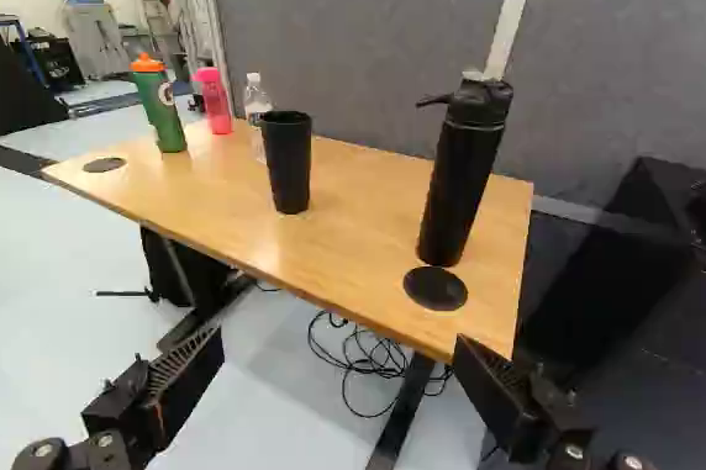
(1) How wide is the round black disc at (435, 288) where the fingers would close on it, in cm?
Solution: ~9.4cm
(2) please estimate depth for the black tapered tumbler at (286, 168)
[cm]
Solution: ~51.8cm
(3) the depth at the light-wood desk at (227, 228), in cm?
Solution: ~53.8cm
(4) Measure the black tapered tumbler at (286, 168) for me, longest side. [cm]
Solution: ~18.3cm
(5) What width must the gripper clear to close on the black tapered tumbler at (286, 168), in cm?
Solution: ~7.6cm
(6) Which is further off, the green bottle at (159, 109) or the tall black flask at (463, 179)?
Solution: the green bottle
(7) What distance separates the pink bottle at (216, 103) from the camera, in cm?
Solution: ~86.3cm
